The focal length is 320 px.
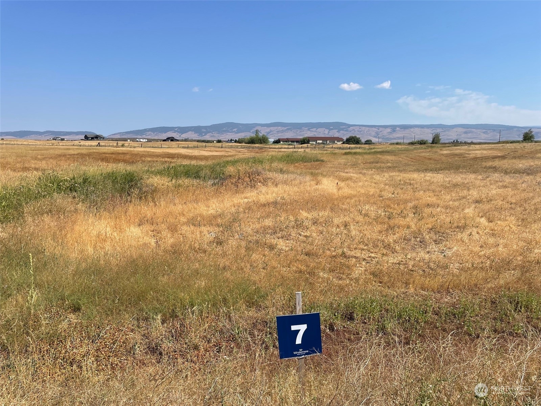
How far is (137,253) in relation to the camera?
257 inches

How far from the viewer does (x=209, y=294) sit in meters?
4.68

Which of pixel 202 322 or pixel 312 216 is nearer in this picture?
pixel 202 322

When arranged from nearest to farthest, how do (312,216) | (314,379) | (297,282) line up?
(314,379), (297,282), (312,216)

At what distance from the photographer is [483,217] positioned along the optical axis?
35.3ft

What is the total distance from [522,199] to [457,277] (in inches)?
408

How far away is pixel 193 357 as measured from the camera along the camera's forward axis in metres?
3.56

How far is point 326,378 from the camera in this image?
3.09m

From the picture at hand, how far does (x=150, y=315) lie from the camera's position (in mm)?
4215

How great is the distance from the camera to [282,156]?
34.2m

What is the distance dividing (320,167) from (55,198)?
23188 mm

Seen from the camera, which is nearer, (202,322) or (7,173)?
(202,322)

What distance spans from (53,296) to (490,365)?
5.24 metres

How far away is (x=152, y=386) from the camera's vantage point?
2857mm

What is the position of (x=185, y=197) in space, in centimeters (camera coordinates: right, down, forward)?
(-359, -22, 1336)

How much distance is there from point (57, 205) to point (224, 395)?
9.31 meters

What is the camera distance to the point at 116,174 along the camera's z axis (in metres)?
14.2

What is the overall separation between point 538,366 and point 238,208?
32.6 ft

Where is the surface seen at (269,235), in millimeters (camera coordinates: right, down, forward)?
(-34, 924, 9031)

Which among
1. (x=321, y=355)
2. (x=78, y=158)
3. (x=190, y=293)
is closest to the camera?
(x=321, y=355)

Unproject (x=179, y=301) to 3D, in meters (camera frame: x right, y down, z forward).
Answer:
(-1.31, 1.42, 4.53)

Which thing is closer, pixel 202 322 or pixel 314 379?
pixel 314 379

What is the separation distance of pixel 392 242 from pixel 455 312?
3.95 m
